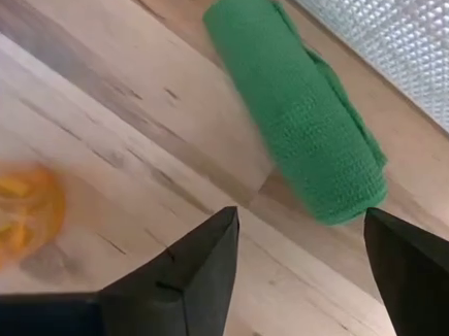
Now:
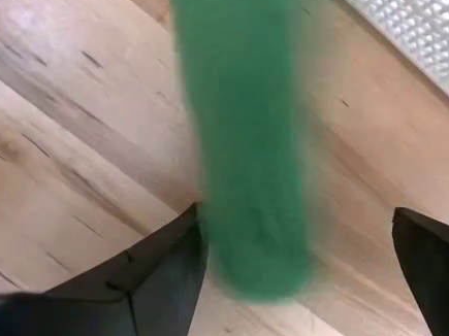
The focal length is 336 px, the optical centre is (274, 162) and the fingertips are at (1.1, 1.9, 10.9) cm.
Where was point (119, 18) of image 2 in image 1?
[189, 65]
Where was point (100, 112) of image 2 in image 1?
[179, 131]
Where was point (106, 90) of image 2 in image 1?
[183, 115]
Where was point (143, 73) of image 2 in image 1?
[209, 103]
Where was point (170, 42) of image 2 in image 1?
[225, 80]
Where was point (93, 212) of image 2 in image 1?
[176, 202]
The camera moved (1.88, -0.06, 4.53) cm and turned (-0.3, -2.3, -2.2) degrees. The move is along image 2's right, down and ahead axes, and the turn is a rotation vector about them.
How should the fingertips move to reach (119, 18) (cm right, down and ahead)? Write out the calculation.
In image 1: (189, 65)
Lens distortion: small
Without the rotation = (189, 65) rotated by (0.3, 2.3, 2.2) degrees = (207, 61)
Parallax in x = 207 - 119 = 88 px
Pixels from centre = 207 - 274 = -67 px
Depth = (focal length * move right - pixels from centre * move ahead) / parallax = (336 * 1.88 - (-67) * 4.53) / 88 = (631.68 - (-303.51)) / 88 = 935.19 / 88 = 10.6 cm
Right of the camera = (x - centre x) * depth / focal length = (119 - 274) * 10.6 / 336 = -4.9 cm
Down from the camera = (y - centre y) * depth / focal length = (18 - 162) * 10.6 / 336 = -4.5 cm
Offset = (right, down, depth) - fingertips = (-4.9, -4.5, 10.6) - (1.1, 1.9, 10.9) = (-6.0, -6.4, -0.3) cm
If I closed now, would that point be between the fingertips? no
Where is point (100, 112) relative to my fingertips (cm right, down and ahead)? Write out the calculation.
In image 1: (179, 131)
Lens distortion: small
Without the rotation = (179, 131) rotated by (0.3, 2.3, 2.2) degrees = (195, 126)
Parallax in x = 195 - 100 = 95 px
Pixels from centre = 195 - 274 = -79 px
Depth = (focal length * move right - pixels from centre * move ahead) / parallax = (336 * 1.88 - (-79) * 4.53) / 95 = (631.68 - (-357.87)) / 95 = 989.55 / 95 = 10.4 cm
Right of the camera = (x - centre x) * depth / focal length = (100 - 274) * 10.4 / 336 = -5.4 cm
Down from the camera = (y - centre y) * depth / focal length = (112 - 162) * 10.4 / 336 = -1.5 cm
Offset = (right, down, depth) - fingertips = (-5.4, -1.5, 10.4) - (1.1, 1.9, 10.9) = (-6.5, -3.4, -0.5) cm
If I closed now, would that point be between the fingertips? no
